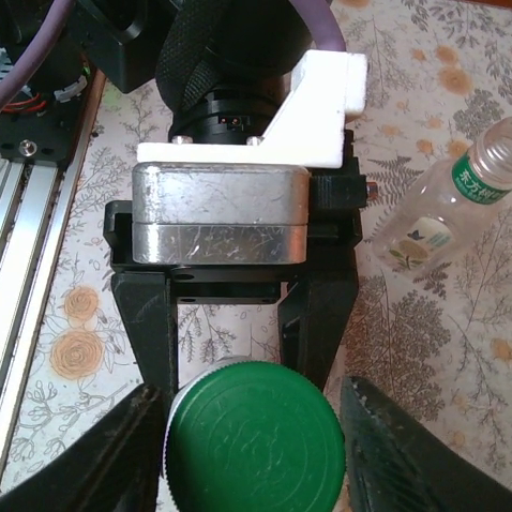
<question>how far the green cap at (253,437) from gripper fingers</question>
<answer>Around 0.9cm to the green cap at (253,437).</answer>
